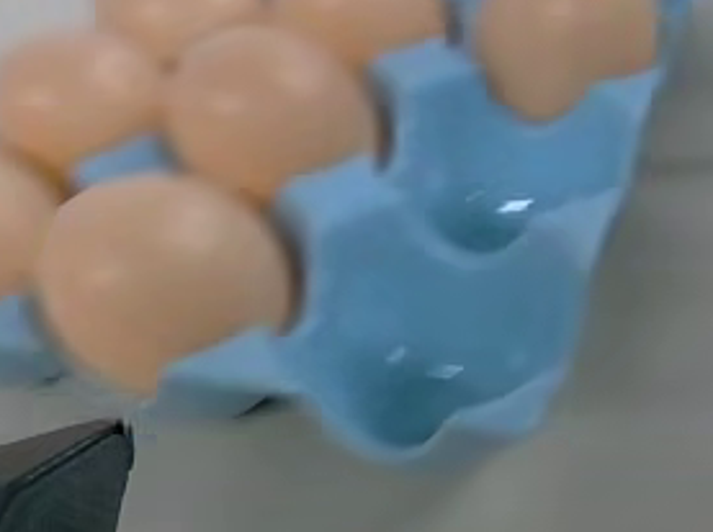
**Would you say the small smooth tan-orange egg @ (160, 266) is wider than 2 cm?**
yes

**Tell me how far into the scene the small smooth tan-orange egg @ (160, 266) sits, measured from the camera. (in cm)**
about 16.5 cm

